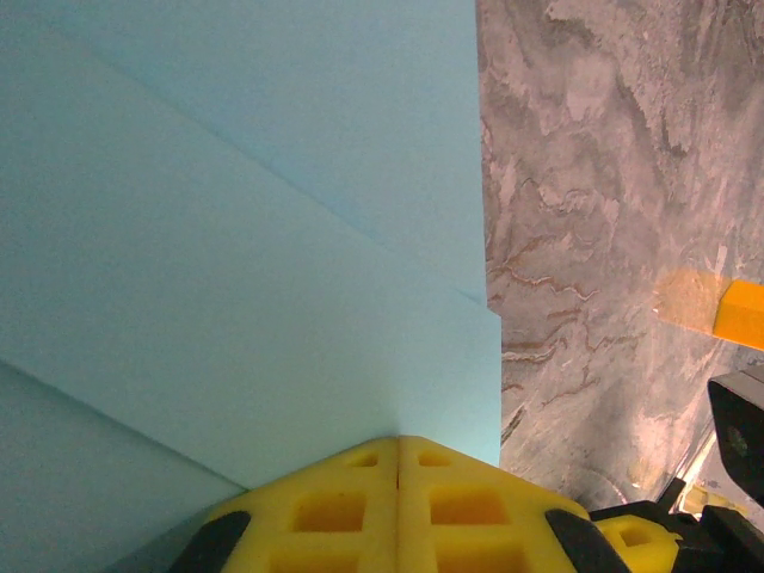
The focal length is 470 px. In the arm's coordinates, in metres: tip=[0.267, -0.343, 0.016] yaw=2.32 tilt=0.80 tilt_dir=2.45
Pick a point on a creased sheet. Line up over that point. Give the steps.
Creased sheet: pixel (240, 239)
Where the gripper would land: (389, 459)
Offset right in the image ≈ -0.027 m
Offset up in the image ≈ 0.051 m
Image right, in the arm's axes = (cos(yaw), sin(yaw)) = (cos(2.32), sin(2.32)) = (-0.681, 0.732)
Image up, in the arm's axes = (-sin(yaw), cos(yaw)) = (-0.732, -0.681)
Move = offset right * image right + offset up * image up = -0.027 * (-0.681, 0.732) + 0.051 * (-0.732, -0.681) = (-0.019, -0.054) m
New position = tip + move = (0.267, -0.343) + (-0.019, -0.054) = (0.248, -0.397) m
Length of the move = sqrt((-0.019)^2 + (-0.054)^2) = 0.057 m
Lined up to begin with (within 0.02 m)? 0.057 >= 0.02, so no
